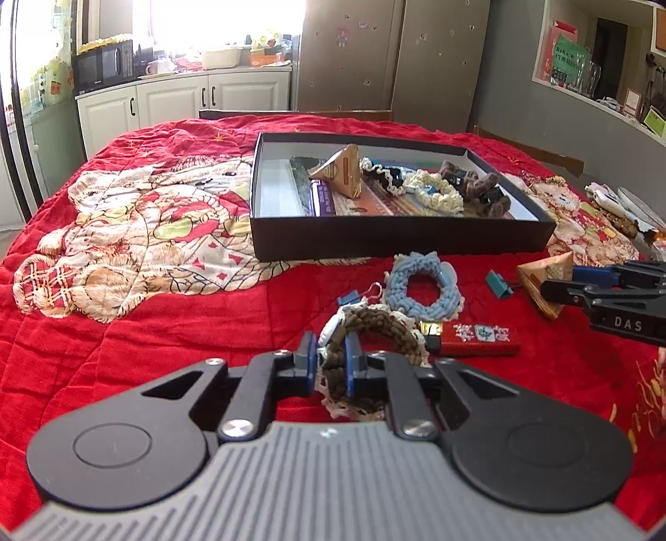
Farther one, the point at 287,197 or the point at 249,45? the point at 249,45
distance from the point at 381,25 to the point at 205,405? 1.502m
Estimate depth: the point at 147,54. 1.333m
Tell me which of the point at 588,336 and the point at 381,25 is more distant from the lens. the point at 381,25
